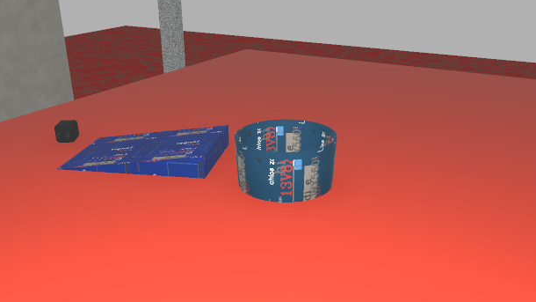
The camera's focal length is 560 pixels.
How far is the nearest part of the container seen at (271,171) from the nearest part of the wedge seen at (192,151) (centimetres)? 4.1
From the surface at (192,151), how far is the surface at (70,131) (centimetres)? 22.3
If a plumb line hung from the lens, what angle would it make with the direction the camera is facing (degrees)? 69
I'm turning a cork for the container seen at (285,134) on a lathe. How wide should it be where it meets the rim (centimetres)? 11.6
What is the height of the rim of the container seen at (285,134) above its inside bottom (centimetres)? 5.8
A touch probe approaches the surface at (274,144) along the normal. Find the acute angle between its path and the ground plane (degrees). 3
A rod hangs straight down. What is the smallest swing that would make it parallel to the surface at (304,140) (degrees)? 3
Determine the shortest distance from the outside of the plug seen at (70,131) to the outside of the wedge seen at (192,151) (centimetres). 2.6
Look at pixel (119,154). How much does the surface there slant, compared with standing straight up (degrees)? 82
